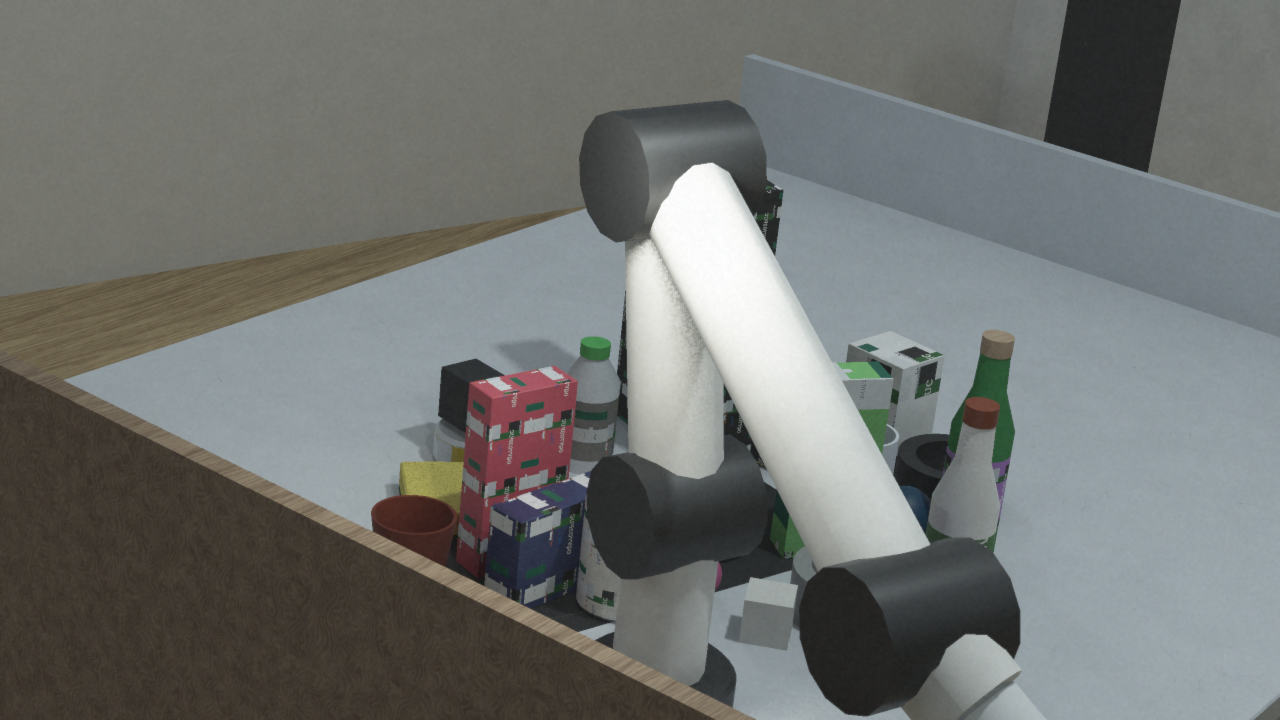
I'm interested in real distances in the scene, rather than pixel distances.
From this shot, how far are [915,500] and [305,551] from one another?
27.85 inches

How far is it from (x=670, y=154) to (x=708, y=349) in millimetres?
157

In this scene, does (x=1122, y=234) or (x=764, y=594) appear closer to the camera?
(x=764, y=594)

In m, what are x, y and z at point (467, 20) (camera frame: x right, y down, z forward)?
(-0.373, -0.734, 5.056)

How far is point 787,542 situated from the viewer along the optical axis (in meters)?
2.203

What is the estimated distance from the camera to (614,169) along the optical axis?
5.862 ft

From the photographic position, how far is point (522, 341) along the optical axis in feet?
8.629

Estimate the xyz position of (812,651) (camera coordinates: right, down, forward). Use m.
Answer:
(0.116, 0.195, 1.567)

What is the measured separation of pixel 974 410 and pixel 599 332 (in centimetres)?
75.7

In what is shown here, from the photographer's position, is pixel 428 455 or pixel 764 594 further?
pixel 428 455

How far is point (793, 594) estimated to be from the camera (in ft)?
6.754

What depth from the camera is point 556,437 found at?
210.8 centimetres

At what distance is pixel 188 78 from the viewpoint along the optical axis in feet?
15.416

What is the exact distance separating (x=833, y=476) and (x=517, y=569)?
0.520 m

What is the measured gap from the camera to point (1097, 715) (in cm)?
200.4

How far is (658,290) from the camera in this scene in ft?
5.917

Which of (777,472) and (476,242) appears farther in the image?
(476,242)
